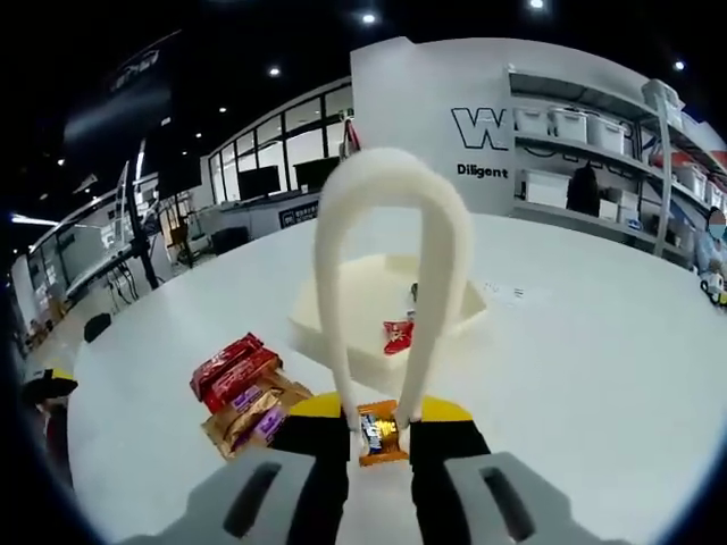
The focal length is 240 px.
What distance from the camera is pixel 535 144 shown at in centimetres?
137.0

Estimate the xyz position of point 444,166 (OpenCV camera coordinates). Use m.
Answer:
(0.666, -1.174, 2.088)

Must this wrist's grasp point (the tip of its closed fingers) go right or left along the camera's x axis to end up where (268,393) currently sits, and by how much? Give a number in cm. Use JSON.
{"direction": "left", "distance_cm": 9.7}

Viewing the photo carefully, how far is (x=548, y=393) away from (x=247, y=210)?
2.56 metres

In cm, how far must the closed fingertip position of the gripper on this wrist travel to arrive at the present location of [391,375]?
7.9

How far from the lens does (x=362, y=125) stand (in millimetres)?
2269

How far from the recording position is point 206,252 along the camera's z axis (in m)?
3.43

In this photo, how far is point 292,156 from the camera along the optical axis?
139.51 inches

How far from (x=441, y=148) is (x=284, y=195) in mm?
1648

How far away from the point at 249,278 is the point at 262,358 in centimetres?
27.0

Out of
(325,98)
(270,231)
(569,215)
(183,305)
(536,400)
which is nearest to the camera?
(536,400)

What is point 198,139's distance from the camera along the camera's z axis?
338.4 cm

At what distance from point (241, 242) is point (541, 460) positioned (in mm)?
2659

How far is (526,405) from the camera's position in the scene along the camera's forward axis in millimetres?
152

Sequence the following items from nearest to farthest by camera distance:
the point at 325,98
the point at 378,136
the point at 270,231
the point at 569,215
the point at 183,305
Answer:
the point at 183,305
the point at 569,215
the point at 270,231
the point at 378,136
the point at 325,98

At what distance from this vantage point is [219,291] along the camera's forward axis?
377mm

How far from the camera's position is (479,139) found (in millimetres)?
1797

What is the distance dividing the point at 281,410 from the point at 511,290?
32.2 centimetres

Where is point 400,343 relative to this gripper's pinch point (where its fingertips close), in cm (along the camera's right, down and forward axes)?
(0.9, -0.4, 7.7)

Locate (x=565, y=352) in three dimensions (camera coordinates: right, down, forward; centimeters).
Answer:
(20.3, 7.3, 19.2)

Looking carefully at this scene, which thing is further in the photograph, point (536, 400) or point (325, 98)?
point (325, 98)

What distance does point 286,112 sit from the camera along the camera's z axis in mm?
3195

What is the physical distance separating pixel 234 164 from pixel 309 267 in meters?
5.54

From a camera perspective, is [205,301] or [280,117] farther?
[280,117]

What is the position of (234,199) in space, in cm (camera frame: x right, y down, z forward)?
(-325.9, -197.0, 452.0)

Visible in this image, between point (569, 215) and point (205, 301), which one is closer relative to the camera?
point (205, 301)

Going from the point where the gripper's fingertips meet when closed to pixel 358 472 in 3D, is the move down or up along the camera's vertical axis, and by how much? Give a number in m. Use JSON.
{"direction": "down", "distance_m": 0.070}
